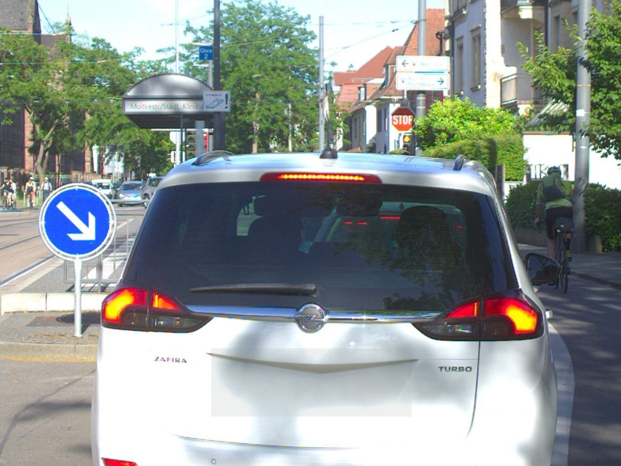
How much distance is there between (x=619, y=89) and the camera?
3488cm

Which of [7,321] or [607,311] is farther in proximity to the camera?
[607,311]

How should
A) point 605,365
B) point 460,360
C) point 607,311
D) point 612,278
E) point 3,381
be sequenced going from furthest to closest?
point 612,278, point 607,311, point 605,365, point 3,381, point 460,360

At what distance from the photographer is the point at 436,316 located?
20.5 ft

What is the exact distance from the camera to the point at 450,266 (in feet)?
20.7

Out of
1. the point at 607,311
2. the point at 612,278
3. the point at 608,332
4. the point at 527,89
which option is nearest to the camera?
the point at 608,332

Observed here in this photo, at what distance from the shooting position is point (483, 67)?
2812 inches

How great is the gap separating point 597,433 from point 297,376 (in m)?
5.06

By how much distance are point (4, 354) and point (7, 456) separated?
5168 millimetres

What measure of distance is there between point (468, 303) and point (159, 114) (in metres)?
26.8

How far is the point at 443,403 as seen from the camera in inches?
247

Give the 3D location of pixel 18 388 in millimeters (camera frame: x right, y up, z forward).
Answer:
(-2110, -1115, 12589)

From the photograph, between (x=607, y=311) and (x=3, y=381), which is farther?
(x=607, y=311)

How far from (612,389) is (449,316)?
7157 mm

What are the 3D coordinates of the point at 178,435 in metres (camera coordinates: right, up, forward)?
(-0.48, -0.73, 6.36)

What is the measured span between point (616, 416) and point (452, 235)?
18.8 feet

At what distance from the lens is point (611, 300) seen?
2289 cm

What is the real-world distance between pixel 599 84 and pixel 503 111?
2504 cm

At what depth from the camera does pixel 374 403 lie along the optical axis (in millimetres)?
6474

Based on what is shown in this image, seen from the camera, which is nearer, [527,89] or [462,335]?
[462,335]

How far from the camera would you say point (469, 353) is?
6203 mm

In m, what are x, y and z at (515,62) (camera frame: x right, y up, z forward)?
(7.86, 6.49, 66.80)

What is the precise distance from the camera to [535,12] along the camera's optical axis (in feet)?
209
